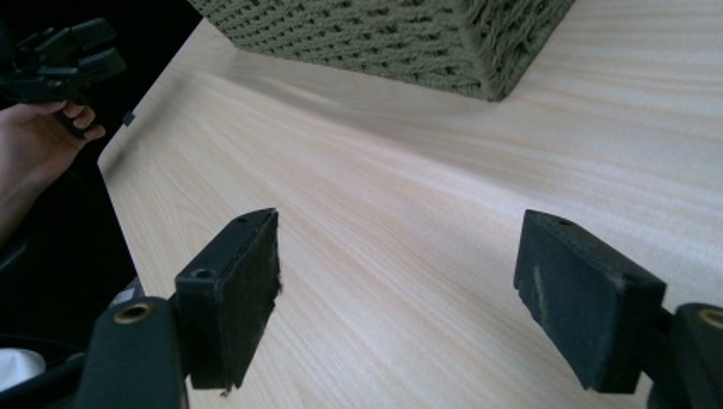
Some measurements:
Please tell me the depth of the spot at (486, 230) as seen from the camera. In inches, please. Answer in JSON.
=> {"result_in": 6.5}
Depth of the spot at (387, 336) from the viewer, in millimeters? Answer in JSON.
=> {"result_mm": 170}
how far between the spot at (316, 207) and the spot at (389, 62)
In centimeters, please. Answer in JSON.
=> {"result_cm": 10.2}
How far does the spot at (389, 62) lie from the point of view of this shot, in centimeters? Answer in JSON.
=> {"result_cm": 23.1}
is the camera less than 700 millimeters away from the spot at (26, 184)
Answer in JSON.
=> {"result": true}
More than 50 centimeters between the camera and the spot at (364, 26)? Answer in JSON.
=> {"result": false}
